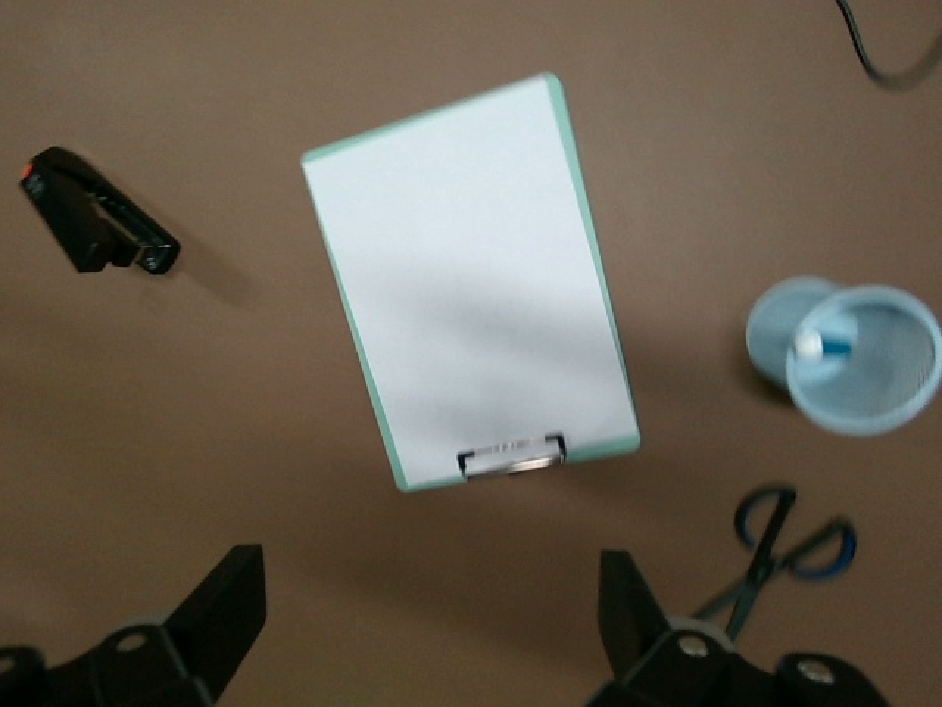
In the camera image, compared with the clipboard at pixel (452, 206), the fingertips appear lower.
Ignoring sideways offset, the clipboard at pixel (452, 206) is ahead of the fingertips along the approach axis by 32.5 centimeters.
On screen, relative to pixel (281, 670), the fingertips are higher.
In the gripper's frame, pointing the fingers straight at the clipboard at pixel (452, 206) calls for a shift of 0.4 centimeters left and 14.6 centimeters up.
